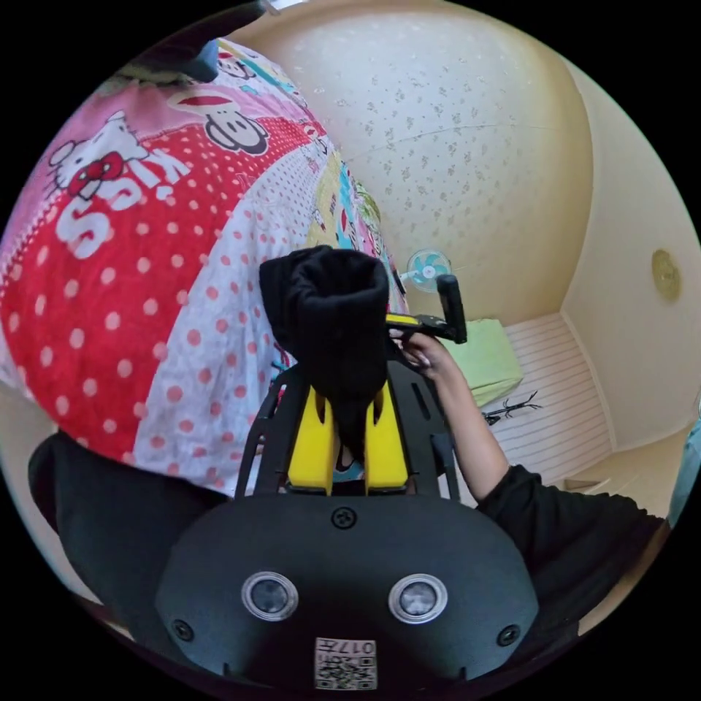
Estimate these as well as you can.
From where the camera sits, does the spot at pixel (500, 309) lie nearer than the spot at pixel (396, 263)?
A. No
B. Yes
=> A
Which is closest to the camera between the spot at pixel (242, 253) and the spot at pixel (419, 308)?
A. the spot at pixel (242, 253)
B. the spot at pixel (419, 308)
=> A
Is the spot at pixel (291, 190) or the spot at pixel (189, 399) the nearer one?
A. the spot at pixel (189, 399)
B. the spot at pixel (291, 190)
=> A
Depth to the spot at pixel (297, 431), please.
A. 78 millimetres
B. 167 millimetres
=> A
